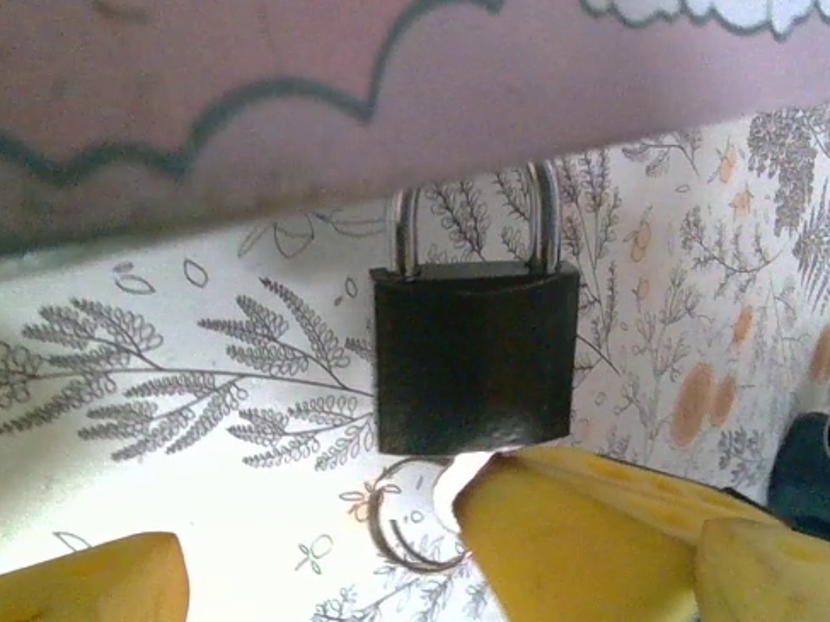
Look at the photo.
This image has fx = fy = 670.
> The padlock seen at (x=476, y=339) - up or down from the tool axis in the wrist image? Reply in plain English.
Up, toward the padlock seen at (x=476, y=339).
